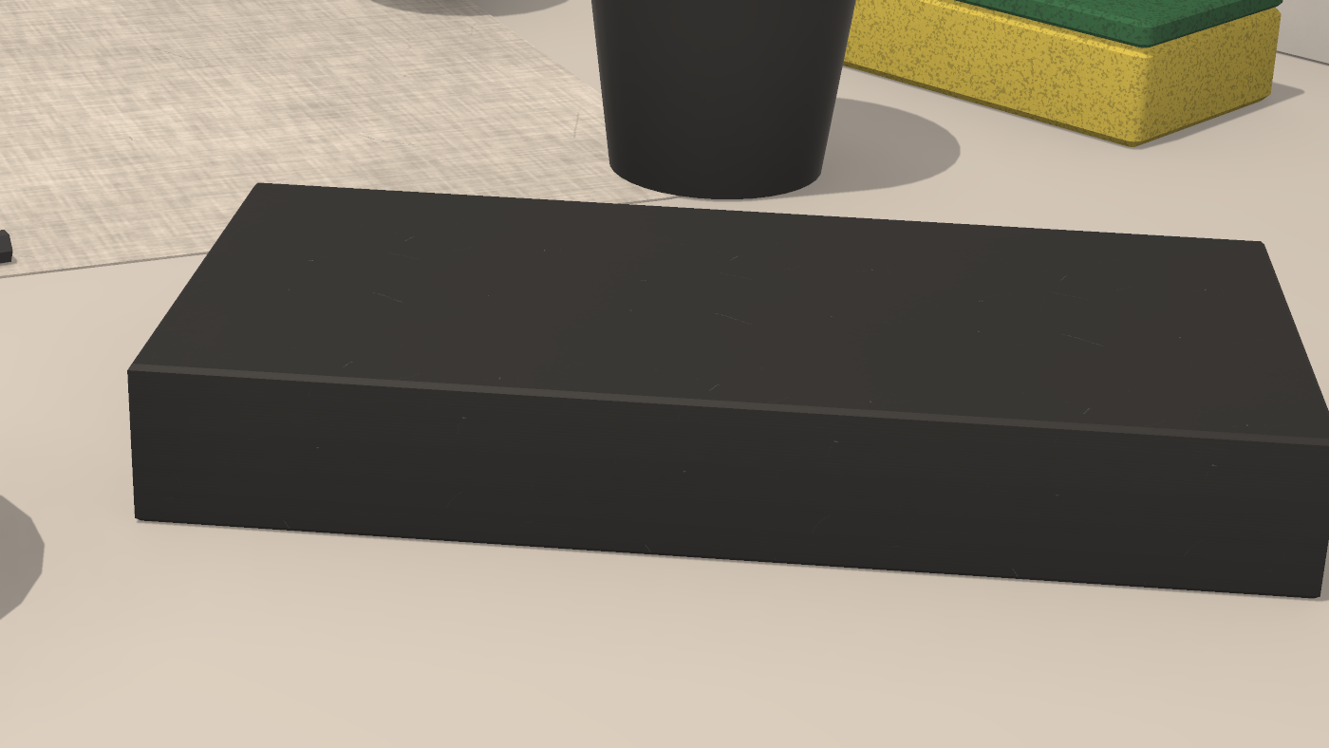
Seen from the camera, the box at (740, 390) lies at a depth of 39.4 cm.
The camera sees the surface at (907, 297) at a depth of 43.2 cm.
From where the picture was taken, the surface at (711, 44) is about 53.5 cm away.
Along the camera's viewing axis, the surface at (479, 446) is 39.6 cm out.
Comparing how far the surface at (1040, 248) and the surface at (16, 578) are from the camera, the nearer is the surface at (16, 578).
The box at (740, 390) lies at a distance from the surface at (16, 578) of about 11.2 cm.
